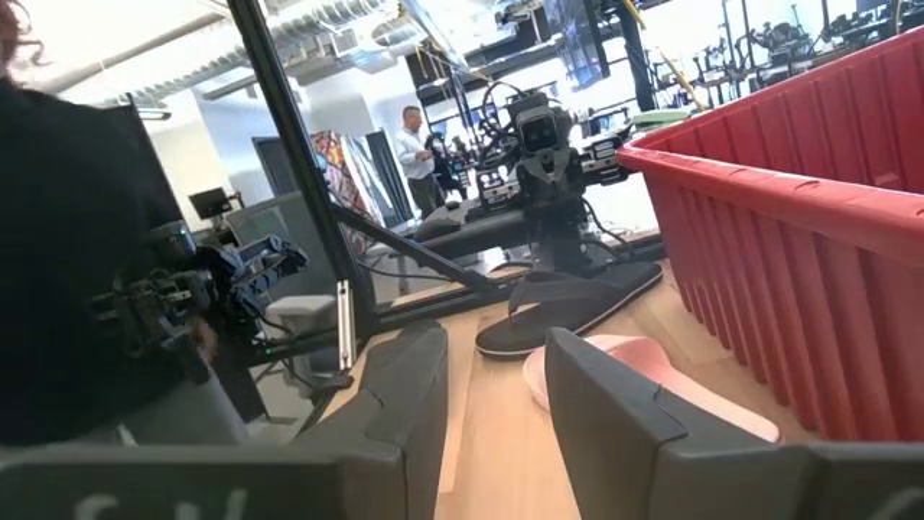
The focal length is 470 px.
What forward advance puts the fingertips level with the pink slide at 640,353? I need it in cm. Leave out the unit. 25.0
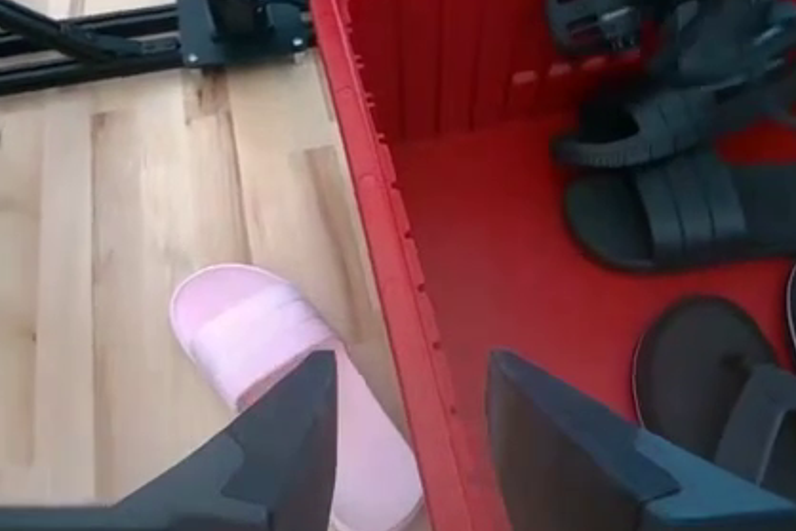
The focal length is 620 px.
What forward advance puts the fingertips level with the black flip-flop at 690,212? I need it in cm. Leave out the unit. 36.2
